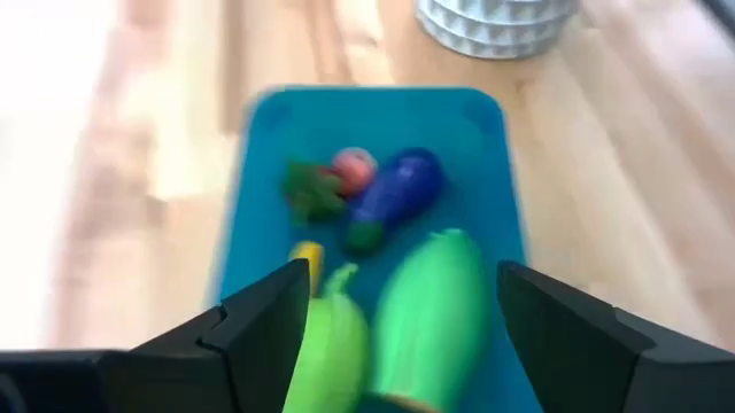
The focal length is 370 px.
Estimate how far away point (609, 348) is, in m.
0.063
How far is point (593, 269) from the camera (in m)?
0.218
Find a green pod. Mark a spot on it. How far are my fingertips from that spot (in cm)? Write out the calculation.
Where the fingertips would meet: at (405, 275), depth ≈ 11.0 cm
Green pod: at (432, 319), depth ≈ 16.0 cm
Forward = object depth − fingertip depth = 16.0 − 11.0 = 5.0 cm
Right of the fingertips ≈ 1.6 cm
Down from the fingertips ≈ 2.8 cm
Distance = √(forward² + right² + down²) = √(5.0² + 1.6² + 2.8²) = 5.9 cm
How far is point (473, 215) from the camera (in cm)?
22.8
